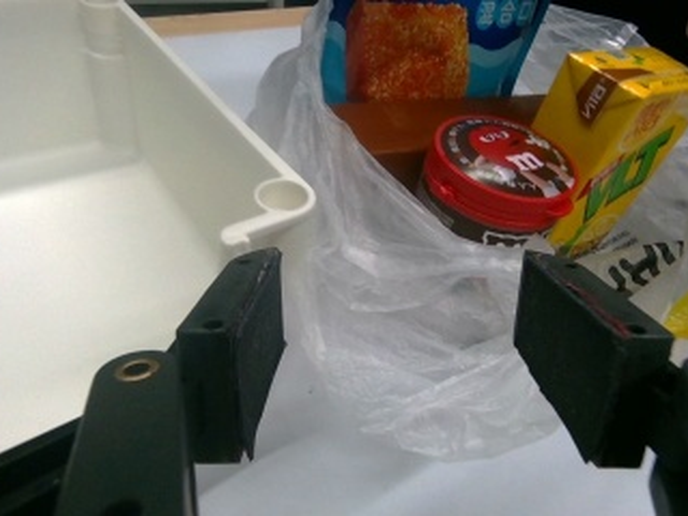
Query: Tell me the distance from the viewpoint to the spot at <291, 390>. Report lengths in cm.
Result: 18.9 cm
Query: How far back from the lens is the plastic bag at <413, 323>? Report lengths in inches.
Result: 7.3 in
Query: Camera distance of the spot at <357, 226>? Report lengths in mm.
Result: 180 mm
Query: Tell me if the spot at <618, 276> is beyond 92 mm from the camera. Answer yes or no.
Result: yes
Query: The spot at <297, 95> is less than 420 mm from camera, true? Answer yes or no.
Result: yes
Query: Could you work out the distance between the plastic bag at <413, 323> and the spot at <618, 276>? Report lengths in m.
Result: 0.100 m
